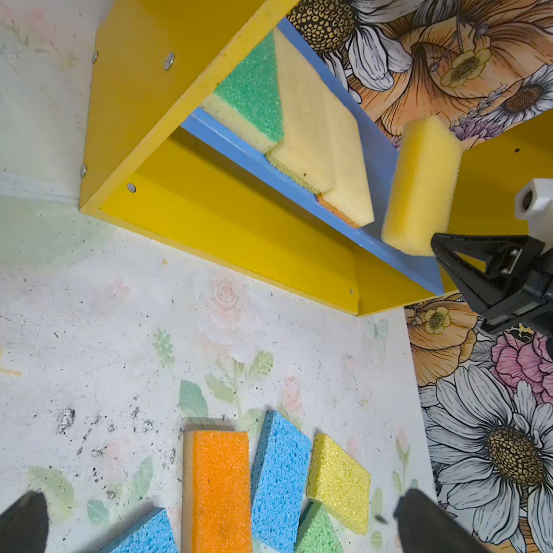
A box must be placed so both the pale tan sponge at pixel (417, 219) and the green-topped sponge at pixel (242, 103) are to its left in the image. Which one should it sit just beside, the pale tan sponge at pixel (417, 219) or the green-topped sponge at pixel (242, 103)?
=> The pale tan sponge
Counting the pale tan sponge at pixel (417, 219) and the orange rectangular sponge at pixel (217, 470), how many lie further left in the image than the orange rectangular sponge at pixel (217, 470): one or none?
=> None
